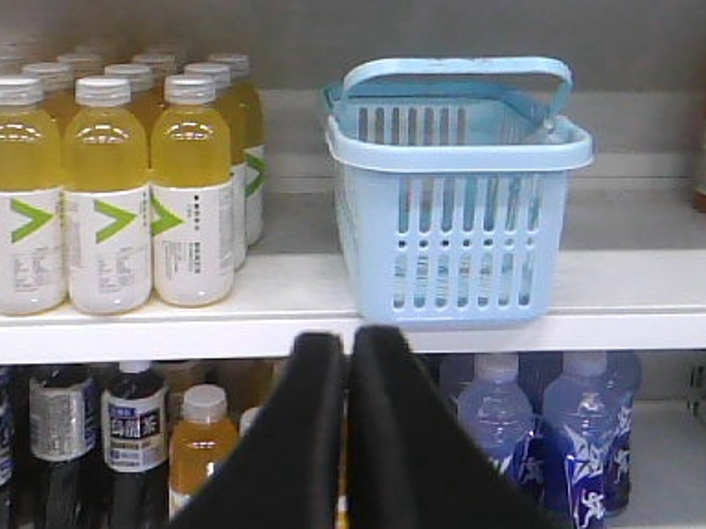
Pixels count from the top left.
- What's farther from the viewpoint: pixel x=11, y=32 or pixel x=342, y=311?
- Pixel x=11, y=32
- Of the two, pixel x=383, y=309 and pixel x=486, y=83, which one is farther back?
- Pixel x=486, y=83
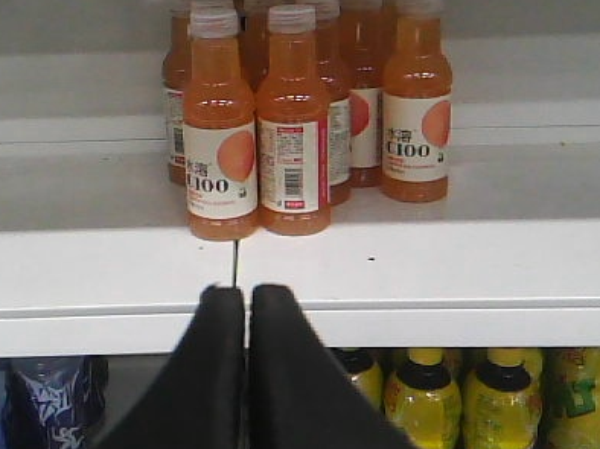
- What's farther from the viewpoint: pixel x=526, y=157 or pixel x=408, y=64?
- Pixel x=526, y=157
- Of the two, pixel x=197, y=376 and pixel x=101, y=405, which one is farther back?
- Pixel x=101, y=405
